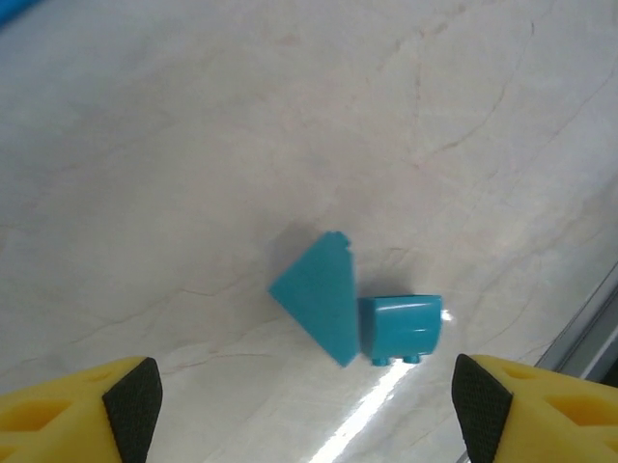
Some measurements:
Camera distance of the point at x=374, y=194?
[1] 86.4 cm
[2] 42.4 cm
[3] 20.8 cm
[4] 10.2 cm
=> 3
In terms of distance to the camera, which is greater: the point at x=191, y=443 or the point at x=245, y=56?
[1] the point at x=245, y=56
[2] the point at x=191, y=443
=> 1
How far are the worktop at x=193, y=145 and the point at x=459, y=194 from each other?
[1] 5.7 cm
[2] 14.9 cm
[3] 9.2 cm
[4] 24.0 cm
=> 2
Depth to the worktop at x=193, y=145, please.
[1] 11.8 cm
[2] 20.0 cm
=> 2
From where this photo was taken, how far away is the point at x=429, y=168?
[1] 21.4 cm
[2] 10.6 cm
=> 1
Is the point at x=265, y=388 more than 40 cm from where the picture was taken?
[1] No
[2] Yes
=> 1
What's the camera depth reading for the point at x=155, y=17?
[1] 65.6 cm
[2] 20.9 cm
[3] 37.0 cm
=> 2
